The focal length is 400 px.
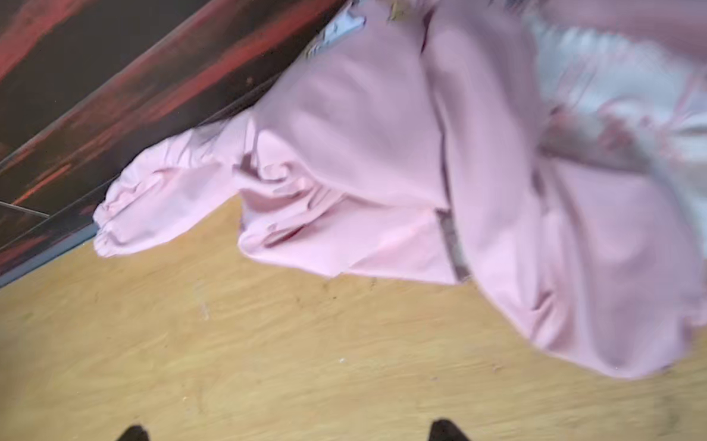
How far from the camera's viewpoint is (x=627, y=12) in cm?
32.4

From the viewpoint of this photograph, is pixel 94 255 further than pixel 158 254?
Yes

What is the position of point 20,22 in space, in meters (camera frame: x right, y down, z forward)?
(-0.266, -0.149, 0.276)

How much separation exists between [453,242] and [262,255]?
0.512ft

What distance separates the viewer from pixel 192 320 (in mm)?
423

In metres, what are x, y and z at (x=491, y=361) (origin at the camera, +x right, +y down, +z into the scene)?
(0.099, 0.099, 0.323)

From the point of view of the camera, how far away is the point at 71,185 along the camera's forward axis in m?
0.47

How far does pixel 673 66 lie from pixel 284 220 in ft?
0.93

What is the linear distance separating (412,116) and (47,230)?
567mm

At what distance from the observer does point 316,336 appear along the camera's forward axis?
0.37 metres

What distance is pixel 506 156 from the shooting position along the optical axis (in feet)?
0.90

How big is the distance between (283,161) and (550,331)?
0.20 meters

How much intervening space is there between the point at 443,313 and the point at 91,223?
520 millimetres

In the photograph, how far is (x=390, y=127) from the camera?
0.28 meters

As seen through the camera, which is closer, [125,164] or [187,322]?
[187,322]

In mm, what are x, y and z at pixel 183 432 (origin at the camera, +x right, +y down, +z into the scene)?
(-176, 206, 388)

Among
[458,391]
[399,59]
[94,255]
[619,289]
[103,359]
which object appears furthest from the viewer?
[94,255]

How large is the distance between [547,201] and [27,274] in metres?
0.73

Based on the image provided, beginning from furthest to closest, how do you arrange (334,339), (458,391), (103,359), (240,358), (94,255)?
(94,255), (103,359), (240,358), (334,339), (458,391)

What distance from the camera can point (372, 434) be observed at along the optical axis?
33.3cm

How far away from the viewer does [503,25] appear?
1.001 feet

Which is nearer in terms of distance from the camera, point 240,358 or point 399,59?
point 399,59

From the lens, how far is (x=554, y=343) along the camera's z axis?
279mm
